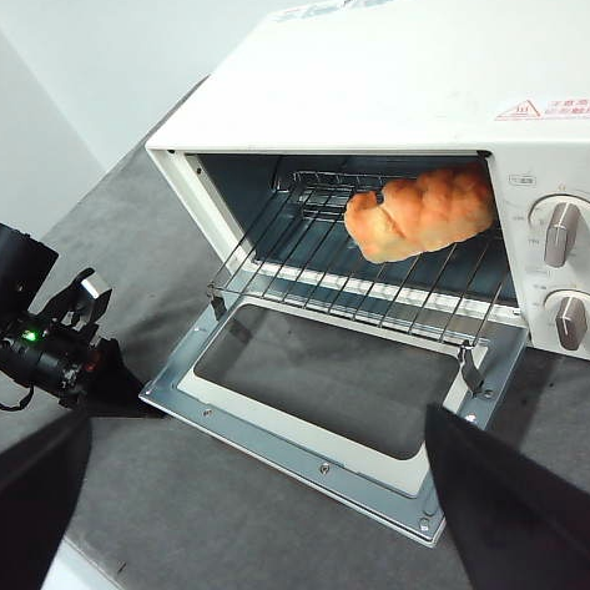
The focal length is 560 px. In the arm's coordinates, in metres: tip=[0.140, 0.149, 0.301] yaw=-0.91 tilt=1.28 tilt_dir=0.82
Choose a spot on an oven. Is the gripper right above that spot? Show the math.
Oven: at (312, 364)
Spot straight below the gripper: below the picture
Offset right in the picture: about -0.084 m
Offset up in the picture: about 0.269 m
Picture right, in the arm's axes = (cos(yaw), sin(yaw)) = (cos(-0.91), sin(-0.91)) = (0.614, -0.790)
Picture up, in the arm's axes = (-sin(yaw), cos(yaw)) = (0.790, 0.614)
Move = offset right * picture right + offset up * picture up = -0.084 * (0.614, -0.790) + 0.269 * (0.790, 0.614) = (0.161, 0.232) m
Target = tip + move = (0.140, 0.149) + (0.161, 0.232) = (0.301, 0.381) m
Distance to move = sqrt(0.161^2 + 0.232^2) = 0.282 m
Lined up (within 0.02 m)? 0.282 >= 0.02, so no
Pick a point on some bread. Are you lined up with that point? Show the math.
Bread: at (442, 208)
Spot straight below the gripper: below the picture
Offset right in the picture: about 0.064 m
Offset up in the picture: about 0.265 m
Picture right, in the arm's axes = (cos(yaw), sin(yaw)) = (cos(-0.91), sin(-0.91)) = (0.614, -0.790)
Picture up, in the arm's axes = (-sin(yaw), cos(yaw)) = (0.790, 0.614)
Move = offset right * picture right + offset up * picture up = 0.064 * (0.614, -0.790) + 0.265 * (0.790, 0.614) = (0.249, 0.112) m
Target = tip + move = (0.140, 0.149) + (0.249, 0.112) = (0.389, 0.261) m
Distance to move = sqrt(0.249^2 + 0.112^2) = 0.273 m
Lined up (within 0.02 m)? 0.273 >= 0.02, so no
